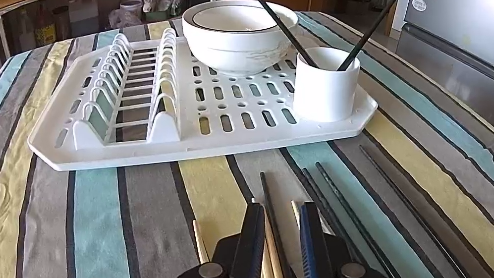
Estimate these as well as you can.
The span of the white cup from edge to edge is 6 cm.
The camera sees the white bowl at a depth of 33 cm.
A string stretched from the white dish rack at (140,102) to the thin black chopstick at (301,50) would measure 19 cm.
